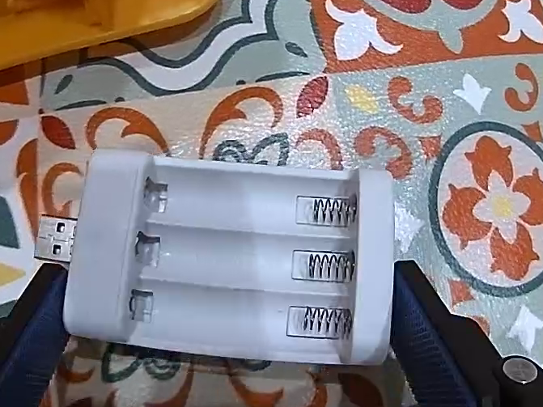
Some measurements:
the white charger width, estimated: 1.8 in.
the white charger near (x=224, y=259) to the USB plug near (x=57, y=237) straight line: 1.9 in.
